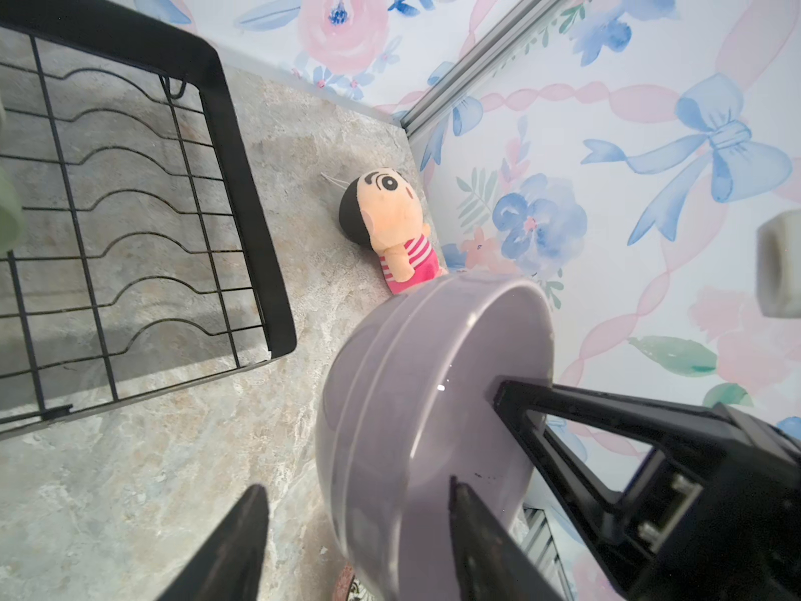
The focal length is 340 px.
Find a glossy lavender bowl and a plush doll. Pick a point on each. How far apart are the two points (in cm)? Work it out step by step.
Glossy lavender bowl: at (410, 426), depth ≈ 9.1 cm
Plush doll: at (380, 209), depth ≈ 40.0 cm
Offset in the image plane ≈ 13.8 cm
Depth offset = 40.0 - 9.1 = 30.9 cm
Total distance = sqrt(offset in the image plane^2 + depth offset^2) = sqrt(13.8^2 + 30.9^2) = 33.8 cm
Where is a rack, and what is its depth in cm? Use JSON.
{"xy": [206, 289], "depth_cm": 31.5}
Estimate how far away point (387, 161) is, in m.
0.576
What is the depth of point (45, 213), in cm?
25.1
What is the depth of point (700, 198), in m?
0.421
